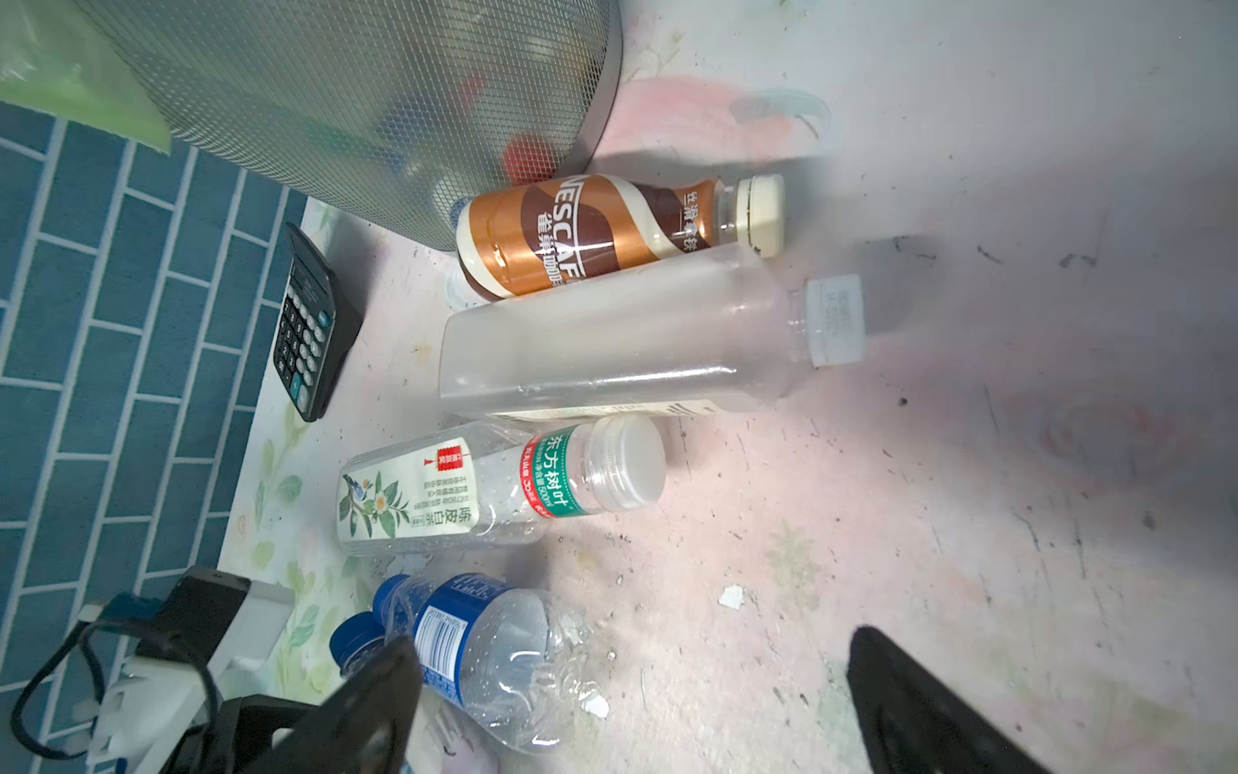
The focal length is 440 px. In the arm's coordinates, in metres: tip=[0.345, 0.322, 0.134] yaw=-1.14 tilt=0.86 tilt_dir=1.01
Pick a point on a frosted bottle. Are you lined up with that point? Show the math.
Frosted bottle: at (615, 349)
Going straight down, the gripper lands at: (768, 580)
Error right in the picture ≈ -0.041 m
Error up in the picture ≈ 0.089 m
Picture right, in the arm's axes = (cos(yaw), sin(yaw)) = (cos(-1.14), sin(-1.14)) = (0.418, -0.909)
Picture up, in the arm's axes = (-sin(yaw), cos(yaw)) = (0.909, 0.418)
Move = error right × picture right + error up × picture up = -0.041 × (0.418, -0.909) + 0.089 × (0.909, 0.418) = (0.064, 0.074) m
Target = tip + move = (0.345, 0.322) + (0.064, 0.074) = (0.409, 0.396) m
Length of the move = √(0.064² + 0.074²) = 0.098 m
Lined up (within 0.02 m)? 0.098 ≥ 0.02, so no
